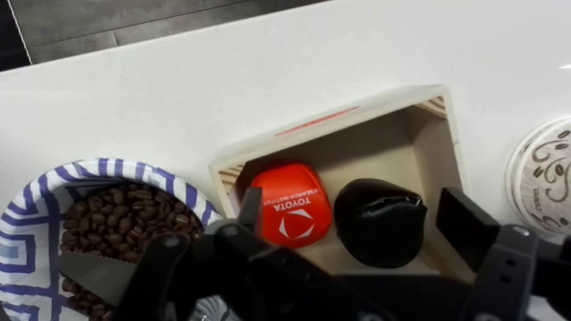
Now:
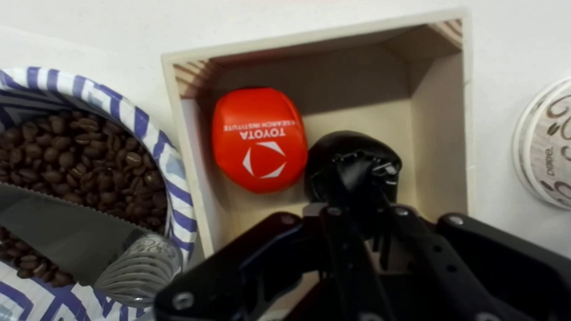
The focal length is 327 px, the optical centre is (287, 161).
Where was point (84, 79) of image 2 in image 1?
[144, 165]
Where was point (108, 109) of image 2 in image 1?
[164, 188]
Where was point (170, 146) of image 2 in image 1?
[216, 213]
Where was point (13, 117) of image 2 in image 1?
[81, 192]
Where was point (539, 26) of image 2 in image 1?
[521, 80]
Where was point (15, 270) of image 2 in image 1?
[87, 317]
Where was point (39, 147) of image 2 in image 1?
[103, 215]
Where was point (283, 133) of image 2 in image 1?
[308, 201]
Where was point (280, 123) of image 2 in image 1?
[305, 193]
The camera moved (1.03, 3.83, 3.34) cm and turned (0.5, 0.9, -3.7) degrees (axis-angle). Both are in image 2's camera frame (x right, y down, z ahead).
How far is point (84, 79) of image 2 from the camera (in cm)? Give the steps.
Match in image 1: (144, 165)
Lens distortion: small
With the camera's turn undone = (144, 165) rotated by (-0.5, -0.9, 3.7) degrees = (138, 158)
Disparity in y = 158 - 79 = 79 px
Pixels from centre = 158 - 161 = -3 px
Depth = (focal length * move down - pixels from centre * move ahead) / disparity = (327 * 3.83 - (-3) * 3.34) / 79 = (1252.41 - (-10.02)) / 79 = 1262.43 / 79 = 16.0 cm
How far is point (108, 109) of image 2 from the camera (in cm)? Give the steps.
Match in image 1: (164, 188)
Lens distortion: small
With the camera's turn undone = (164, 188) rotated by (-0.5, -0.9, 3.7) degrees = (156, 183)
Disparity in y = 183 - 109 = 74 px
Pixels from centre = 183 - 161 = 22 px
Depth = (focal length * move down - pixels from centre * move ahead) / disparity = (327 * 3.83 - 22 * 3.34) / 74 = (1252.41 - 73.48) / 74 = 1178.93 / 74 = 15.9 cm
